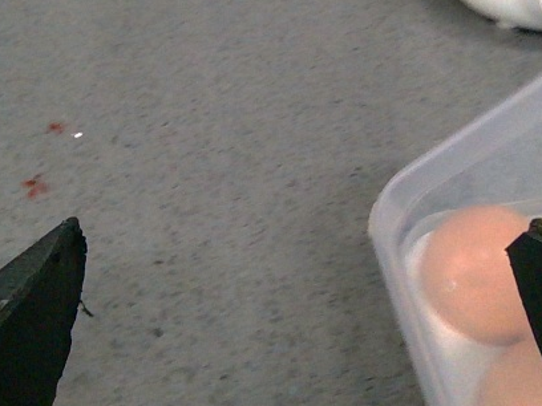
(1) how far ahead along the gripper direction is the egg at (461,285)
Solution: 3.4 cm
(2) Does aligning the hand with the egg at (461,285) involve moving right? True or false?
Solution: true
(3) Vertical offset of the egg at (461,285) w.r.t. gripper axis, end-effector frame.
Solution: down by 4.8 cm
